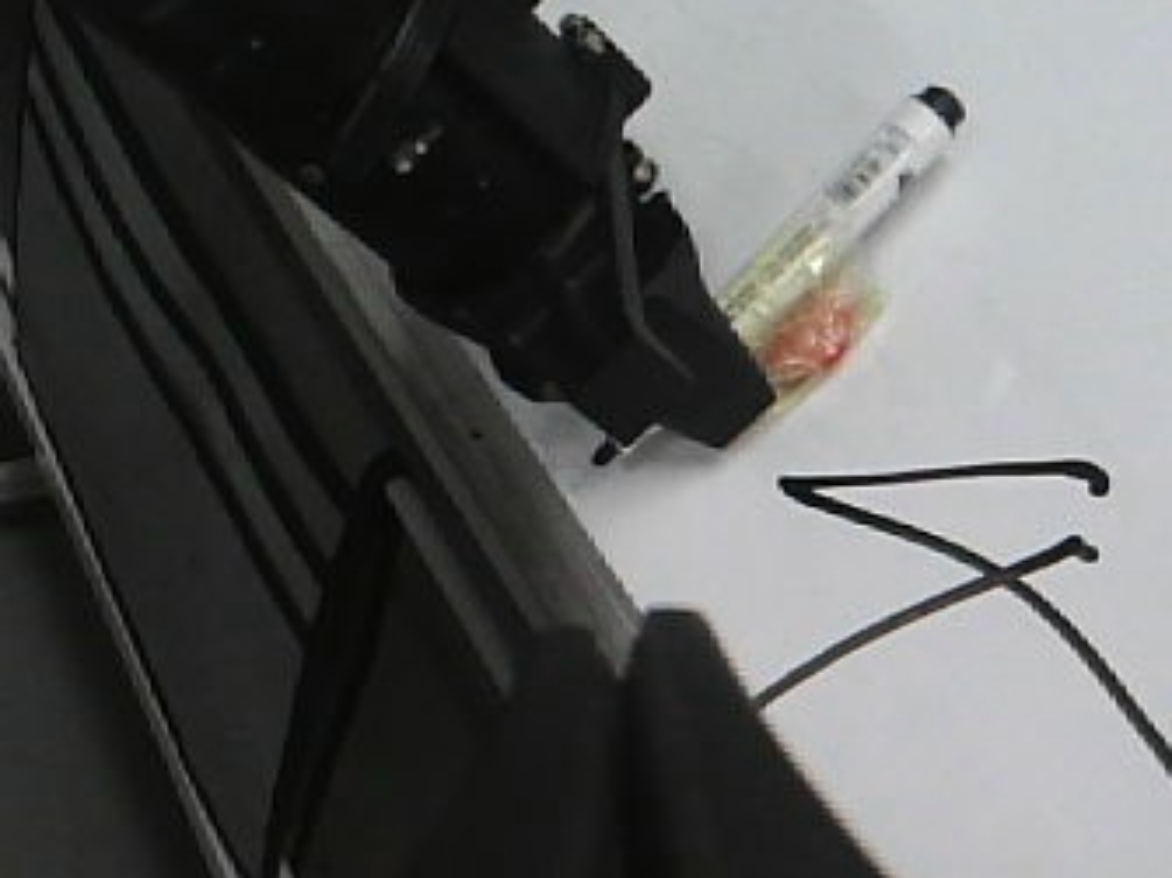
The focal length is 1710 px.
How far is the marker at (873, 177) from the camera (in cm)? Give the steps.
Real size: about 7.9 cm
Edge pixels: (736, 326), (950, 95)
Size in pixels = sqrt((950 - 736)^2 + (326 - 95)^2) = 315 px
Distance from the camera = focal length * real size / size in pixels = 1710 * 7.9 / 315 = 42.9 cm
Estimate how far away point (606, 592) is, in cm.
43.1
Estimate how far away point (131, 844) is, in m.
1.21
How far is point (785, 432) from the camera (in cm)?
43.3
